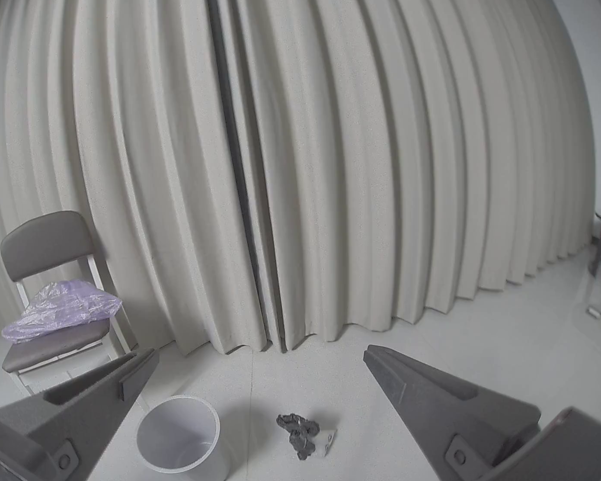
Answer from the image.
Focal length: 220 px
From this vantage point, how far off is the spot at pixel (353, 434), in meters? ~0.576 meters
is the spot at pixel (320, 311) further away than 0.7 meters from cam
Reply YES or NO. YES
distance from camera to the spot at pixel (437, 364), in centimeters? ~78.6 centimeters
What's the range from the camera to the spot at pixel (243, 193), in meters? ~0.785 meters
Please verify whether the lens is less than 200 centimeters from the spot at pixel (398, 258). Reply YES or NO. YES
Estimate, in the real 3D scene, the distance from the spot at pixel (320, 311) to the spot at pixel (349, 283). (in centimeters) ~17.7 centimeters
